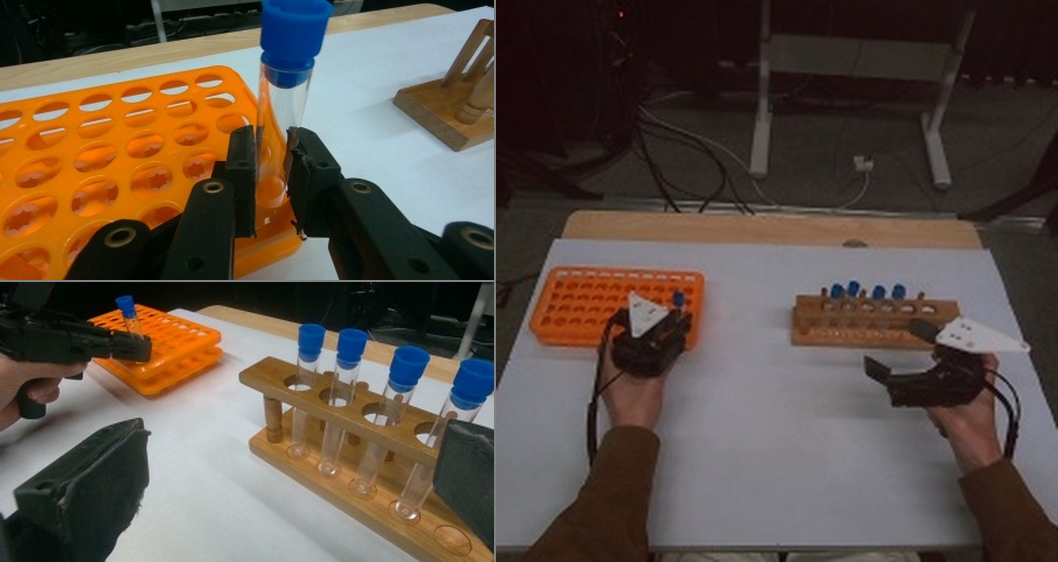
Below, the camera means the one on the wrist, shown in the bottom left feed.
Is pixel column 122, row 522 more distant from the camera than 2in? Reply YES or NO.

YES

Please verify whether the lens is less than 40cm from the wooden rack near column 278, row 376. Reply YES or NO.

YES

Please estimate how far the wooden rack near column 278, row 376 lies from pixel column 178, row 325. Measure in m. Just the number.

0.268

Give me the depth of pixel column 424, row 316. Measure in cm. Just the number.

143.3

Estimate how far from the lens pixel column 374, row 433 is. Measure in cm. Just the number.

15.9

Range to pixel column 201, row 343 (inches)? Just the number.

14.6

